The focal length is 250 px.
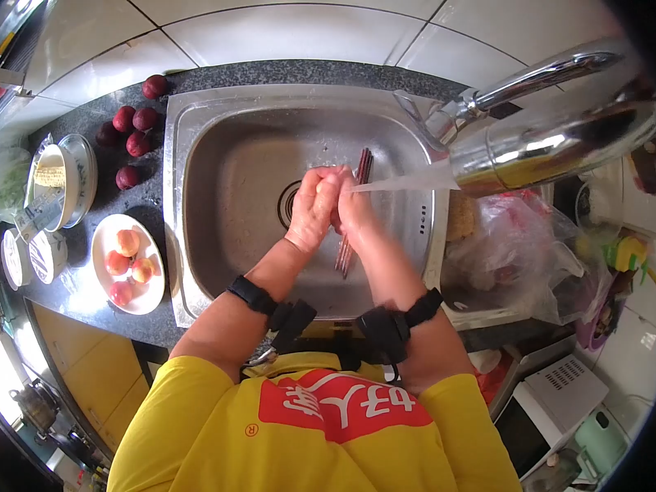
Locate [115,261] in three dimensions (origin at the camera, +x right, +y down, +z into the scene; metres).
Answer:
(-0.340, 0.026, 0.301)

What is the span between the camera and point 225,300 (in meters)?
0.282

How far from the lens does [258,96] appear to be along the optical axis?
0.305 m

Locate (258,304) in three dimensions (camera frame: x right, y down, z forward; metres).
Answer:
(-0.082, 0.071, 0.289)

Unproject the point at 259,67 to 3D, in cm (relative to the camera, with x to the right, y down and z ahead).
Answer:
(-9.6, -26.7, 29.8)

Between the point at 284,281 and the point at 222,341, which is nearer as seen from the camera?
the point at 222,341

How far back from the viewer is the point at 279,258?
32.2 centimetres

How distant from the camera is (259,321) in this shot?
0.290 metres

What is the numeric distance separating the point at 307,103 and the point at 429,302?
308mm

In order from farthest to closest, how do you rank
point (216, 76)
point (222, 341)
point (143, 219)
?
point (143, 219) > point (216, 76) > point (222, 341)

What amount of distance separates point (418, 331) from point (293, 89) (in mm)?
357

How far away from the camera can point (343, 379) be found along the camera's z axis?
0.845ft

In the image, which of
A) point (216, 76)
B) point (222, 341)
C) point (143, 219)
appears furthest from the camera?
point (143, 219)

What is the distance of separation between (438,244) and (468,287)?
0.707ft

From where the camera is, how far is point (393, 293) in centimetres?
28.6

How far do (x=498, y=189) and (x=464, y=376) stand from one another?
373mm

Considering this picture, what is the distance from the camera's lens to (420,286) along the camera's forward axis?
288 mm

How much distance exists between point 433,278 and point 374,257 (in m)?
0.146

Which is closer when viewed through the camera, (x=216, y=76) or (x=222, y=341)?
(x=222, y=341)

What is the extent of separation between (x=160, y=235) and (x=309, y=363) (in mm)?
304

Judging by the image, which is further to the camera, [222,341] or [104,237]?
[104,237]

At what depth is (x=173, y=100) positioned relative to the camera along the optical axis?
0.291m

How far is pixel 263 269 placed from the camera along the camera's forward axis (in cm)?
31.2
